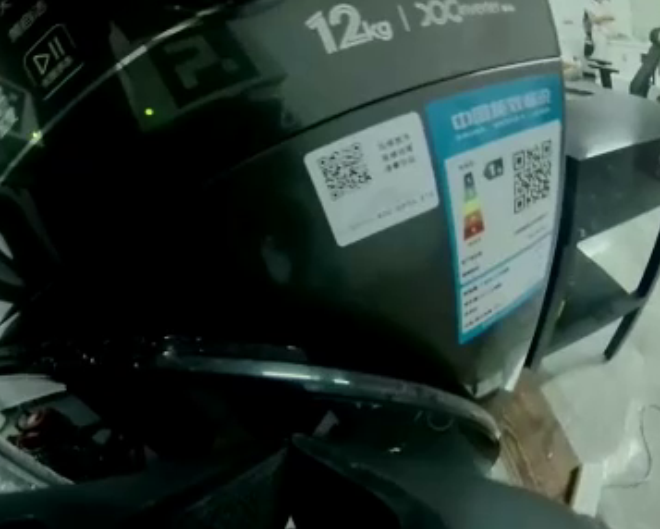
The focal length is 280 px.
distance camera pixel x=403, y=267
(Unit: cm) 10.8 cm
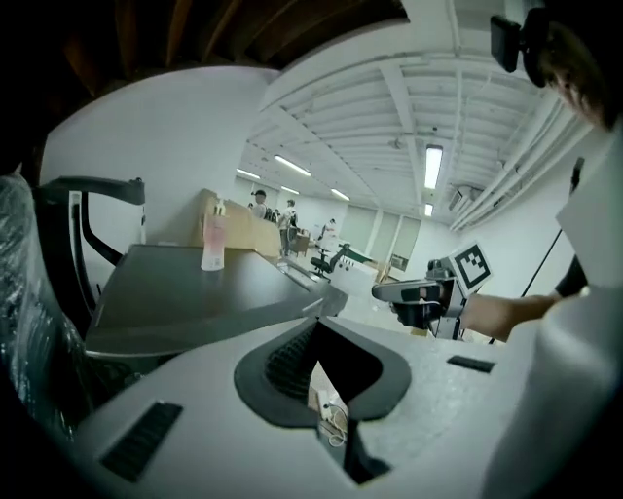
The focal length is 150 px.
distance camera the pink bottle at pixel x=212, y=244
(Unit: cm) 41.6 cm
